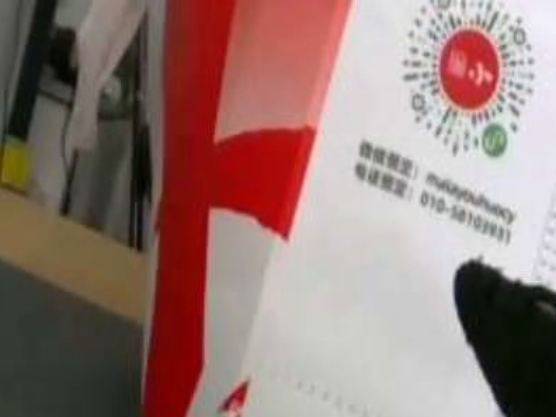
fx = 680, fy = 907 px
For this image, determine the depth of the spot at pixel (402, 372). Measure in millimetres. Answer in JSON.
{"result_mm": 262}
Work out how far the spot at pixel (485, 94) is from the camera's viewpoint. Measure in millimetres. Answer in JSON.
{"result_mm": 262}
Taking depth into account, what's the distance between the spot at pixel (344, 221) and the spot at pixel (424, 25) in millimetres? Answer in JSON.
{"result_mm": 58}
